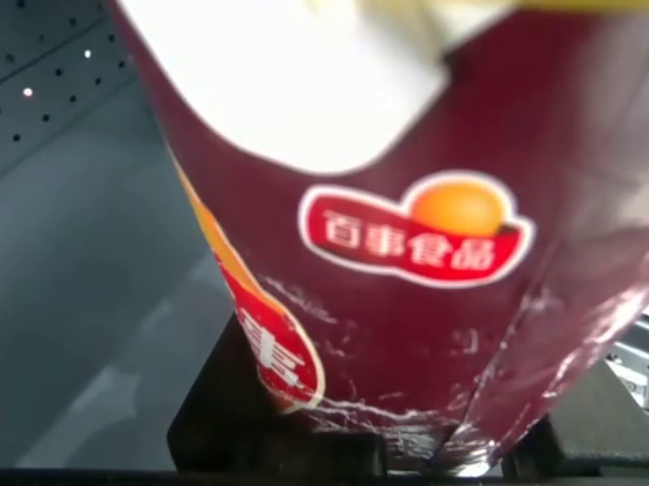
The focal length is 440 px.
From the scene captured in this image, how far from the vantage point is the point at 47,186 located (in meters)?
0.314

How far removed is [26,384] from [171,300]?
0.086 metres

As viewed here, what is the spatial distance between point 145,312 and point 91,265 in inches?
1.99

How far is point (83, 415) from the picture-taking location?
244 mm

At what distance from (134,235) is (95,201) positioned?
0.132 ft

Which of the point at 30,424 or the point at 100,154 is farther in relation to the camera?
the point at 100,154

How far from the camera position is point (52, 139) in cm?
33.7

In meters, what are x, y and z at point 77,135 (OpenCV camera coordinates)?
(-0.183, -0.080, 0.340)

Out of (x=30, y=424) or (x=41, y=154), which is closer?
(x=30, y=424)

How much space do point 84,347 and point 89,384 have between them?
0.073ft

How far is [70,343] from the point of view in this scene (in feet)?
0.865

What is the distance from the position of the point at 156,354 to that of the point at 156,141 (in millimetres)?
168

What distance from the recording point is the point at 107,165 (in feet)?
1.075

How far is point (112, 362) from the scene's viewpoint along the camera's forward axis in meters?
0.259

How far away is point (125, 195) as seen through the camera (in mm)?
316

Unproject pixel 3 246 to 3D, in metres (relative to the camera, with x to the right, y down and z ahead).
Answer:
(-0.202, 0.002, 0.290)

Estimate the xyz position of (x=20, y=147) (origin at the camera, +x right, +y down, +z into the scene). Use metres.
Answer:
(-0.212, -0.067, 0.322)

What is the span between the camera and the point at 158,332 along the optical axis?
10.50 inches

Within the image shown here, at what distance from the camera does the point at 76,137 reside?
1.113 feet

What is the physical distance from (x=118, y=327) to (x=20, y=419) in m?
0.064
